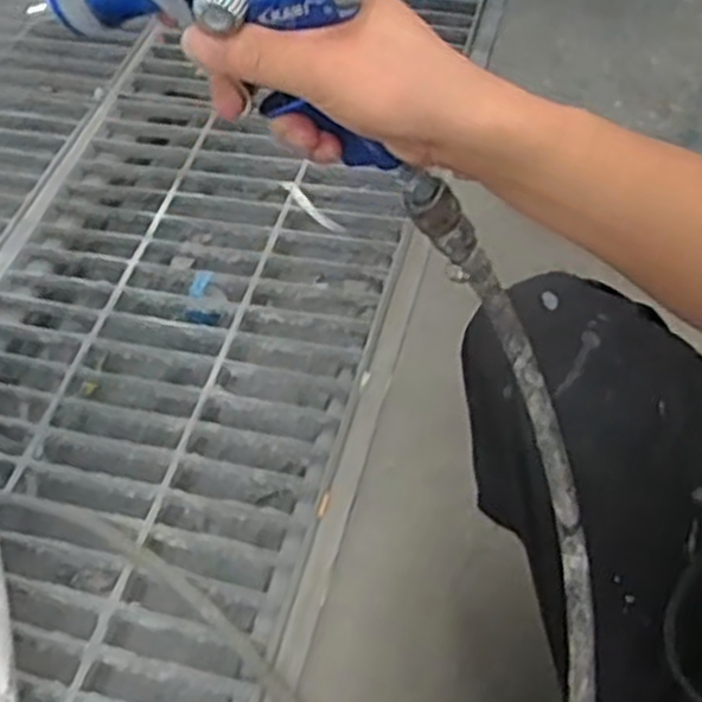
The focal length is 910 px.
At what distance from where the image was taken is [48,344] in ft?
3.993

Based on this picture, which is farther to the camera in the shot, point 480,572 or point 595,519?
point 480,572

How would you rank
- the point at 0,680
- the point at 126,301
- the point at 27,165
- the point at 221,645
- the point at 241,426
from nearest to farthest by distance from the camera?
the point at 0,680
the point at 221,645
the point at 241,426
the point at 126,301
the point at 27,165

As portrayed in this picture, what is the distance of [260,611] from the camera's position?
38.81 inches

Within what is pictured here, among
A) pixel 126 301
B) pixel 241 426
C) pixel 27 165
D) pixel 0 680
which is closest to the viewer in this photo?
pixel 0 680

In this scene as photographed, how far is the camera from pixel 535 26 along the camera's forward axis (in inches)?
53.29

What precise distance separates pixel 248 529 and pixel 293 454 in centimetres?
9.9

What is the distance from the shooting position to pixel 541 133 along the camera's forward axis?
0.391 meters

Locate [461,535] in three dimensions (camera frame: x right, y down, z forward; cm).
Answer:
(11.8, 19.0, 98.1)

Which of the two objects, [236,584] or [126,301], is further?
[126,301]

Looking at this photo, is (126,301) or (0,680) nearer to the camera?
(0,680)

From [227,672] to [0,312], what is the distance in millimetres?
583

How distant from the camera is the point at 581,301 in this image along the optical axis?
65.3 centimetres

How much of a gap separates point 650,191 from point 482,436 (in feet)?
1.094

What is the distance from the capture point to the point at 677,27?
1368 mm

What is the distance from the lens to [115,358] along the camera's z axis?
1197 mm

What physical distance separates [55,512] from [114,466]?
0.262ft

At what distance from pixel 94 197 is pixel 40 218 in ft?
0.300

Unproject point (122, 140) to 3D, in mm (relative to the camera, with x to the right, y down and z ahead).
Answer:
(-369, -344, 1470)

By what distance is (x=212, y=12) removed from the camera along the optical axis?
1.186 feet

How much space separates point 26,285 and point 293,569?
561 millimetres

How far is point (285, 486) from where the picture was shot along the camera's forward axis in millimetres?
1070

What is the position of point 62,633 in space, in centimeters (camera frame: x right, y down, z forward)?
(-28.8, 28.0, 99.2)
